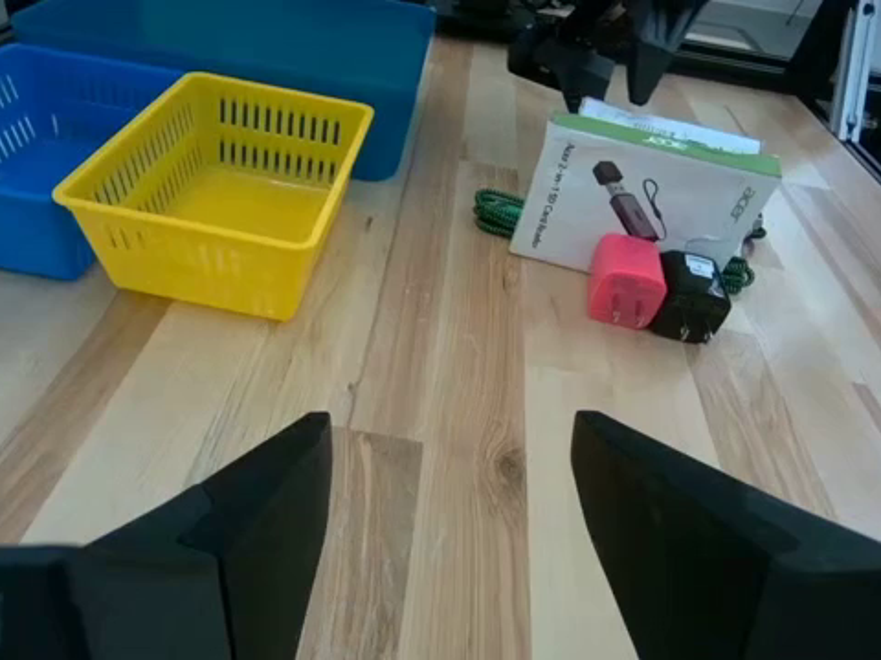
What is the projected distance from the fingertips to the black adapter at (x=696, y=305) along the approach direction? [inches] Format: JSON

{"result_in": 7.4}

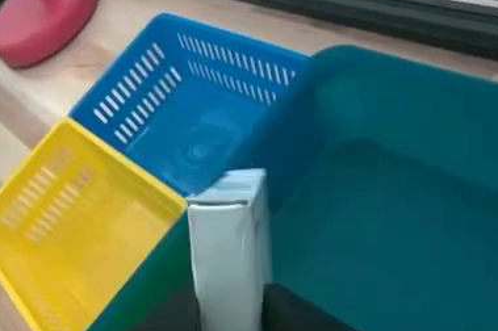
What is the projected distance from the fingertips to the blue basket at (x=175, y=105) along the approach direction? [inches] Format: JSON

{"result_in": 11.0}

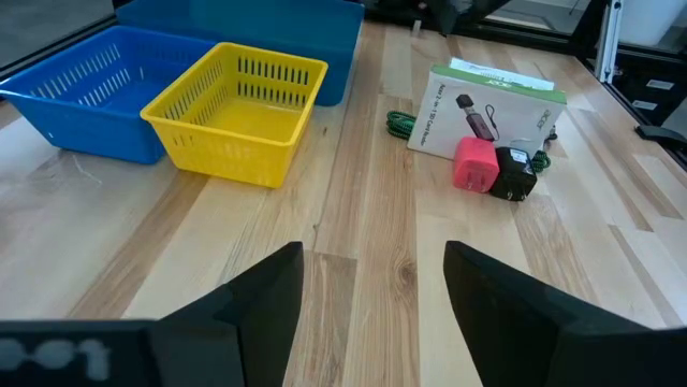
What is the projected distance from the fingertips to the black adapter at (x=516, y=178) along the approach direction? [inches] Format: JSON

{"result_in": 7.4}

